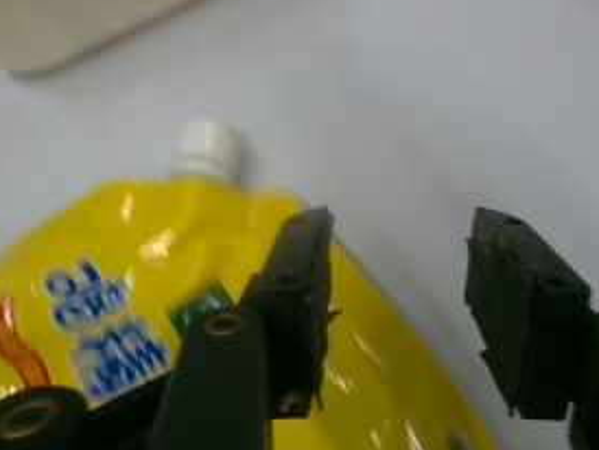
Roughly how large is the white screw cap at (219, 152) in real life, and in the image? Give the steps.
True span ≈ 2.4 cm
Edge pixels: (180, 145), (247, 157)
Span in pixels = √((247 - 180)² + (157 - 145)²) = 68 px
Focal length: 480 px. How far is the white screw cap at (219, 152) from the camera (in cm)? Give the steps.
Depth = focal length × true span / span in pixels = 480 × 2.4 / 68 = 16.9 cm
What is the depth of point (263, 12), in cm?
20.9
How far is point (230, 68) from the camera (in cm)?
19.6
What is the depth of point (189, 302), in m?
0.14
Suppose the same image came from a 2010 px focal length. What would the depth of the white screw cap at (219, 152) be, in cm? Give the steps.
Depth = focal length × true span / span in pixels = 2010 × 2.4 / 68 = 70.9 cm
